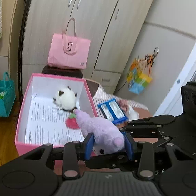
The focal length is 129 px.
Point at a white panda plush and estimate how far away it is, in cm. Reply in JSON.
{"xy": [65, 99], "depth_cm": 43.2}
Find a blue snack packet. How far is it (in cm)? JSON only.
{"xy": [112, 112], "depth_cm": 52.1}
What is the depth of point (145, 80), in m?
0.981
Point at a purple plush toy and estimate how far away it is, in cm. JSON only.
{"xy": [101, 130], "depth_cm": 14.0}
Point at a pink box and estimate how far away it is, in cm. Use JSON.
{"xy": [21, 110], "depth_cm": 26.4}
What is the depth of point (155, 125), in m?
0.202
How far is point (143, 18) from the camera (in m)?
1.026
